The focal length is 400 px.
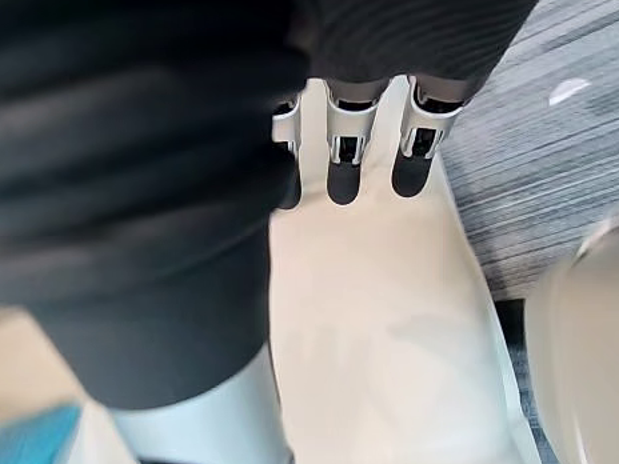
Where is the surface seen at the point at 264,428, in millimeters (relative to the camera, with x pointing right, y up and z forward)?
(-8, -37, 76)

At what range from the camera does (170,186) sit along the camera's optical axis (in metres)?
0.05

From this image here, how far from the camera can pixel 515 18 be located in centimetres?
7.4

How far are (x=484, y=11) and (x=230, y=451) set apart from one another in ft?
0.29

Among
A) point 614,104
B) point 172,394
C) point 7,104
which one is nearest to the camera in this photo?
point 7,104

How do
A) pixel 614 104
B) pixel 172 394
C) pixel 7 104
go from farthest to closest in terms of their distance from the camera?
pixel 614 104 > pixel 172 394 > pixel 7 104

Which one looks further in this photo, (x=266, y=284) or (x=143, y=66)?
(x=266, y=284)

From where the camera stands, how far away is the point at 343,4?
62 millimetres

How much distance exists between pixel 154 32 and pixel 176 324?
3.9 cm

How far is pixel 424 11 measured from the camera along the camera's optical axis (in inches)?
2.59

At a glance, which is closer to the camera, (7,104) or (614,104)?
(7,104)

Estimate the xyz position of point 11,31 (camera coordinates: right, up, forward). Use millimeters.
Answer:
(-29, 19, 39)

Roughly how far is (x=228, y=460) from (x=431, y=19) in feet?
0.28

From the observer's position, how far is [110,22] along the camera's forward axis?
0.136 ft

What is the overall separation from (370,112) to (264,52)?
0.10 metres

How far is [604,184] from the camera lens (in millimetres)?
513

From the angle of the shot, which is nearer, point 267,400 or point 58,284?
point 58,284

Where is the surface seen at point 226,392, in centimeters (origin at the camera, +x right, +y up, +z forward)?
(-1.4, -2.7, 6.8)

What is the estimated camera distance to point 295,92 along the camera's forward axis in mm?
63

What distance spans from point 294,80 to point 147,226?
0.03 m

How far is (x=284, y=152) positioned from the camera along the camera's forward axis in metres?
0.07

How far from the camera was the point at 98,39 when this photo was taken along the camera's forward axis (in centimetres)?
4.2

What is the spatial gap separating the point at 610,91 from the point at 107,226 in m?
0.66
